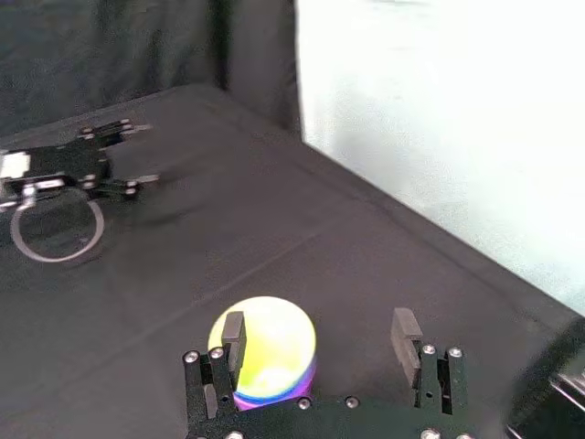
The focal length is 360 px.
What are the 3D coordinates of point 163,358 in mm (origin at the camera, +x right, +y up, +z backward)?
(-122, -122, -329)

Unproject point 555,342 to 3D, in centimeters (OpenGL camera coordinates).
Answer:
(23.1, -10.5, -31.8)

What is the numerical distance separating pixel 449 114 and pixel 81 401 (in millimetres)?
687

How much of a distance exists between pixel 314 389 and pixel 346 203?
25.1 centimetres

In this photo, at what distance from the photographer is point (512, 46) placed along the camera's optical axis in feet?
1.722

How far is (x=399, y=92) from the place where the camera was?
74.3cm

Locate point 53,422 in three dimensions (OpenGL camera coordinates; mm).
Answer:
(-199, -161, -292)

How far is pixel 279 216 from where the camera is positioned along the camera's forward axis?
0.470 metres

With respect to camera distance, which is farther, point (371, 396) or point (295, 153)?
point (295, 153)

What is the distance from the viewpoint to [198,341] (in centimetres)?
34.0

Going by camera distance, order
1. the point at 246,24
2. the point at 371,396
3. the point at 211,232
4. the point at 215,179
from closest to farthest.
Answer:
the point at 371,396, the point at 211,232, the point at 215,179, the point at 246,24

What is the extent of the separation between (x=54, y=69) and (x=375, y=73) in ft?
2.121

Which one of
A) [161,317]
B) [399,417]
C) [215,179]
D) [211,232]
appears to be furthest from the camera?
[215,179]

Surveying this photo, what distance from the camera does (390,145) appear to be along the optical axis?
830 mm

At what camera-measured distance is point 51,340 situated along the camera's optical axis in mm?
349

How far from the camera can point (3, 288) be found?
0.402 m

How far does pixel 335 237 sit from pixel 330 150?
2.146ft

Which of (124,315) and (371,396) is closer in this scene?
(371,396)

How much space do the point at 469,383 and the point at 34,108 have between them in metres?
0.863

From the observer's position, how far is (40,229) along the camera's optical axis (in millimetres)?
476

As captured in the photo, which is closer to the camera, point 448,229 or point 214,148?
point 214,148

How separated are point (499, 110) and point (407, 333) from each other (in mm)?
554

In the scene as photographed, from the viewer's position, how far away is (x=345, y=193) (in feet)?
1.633
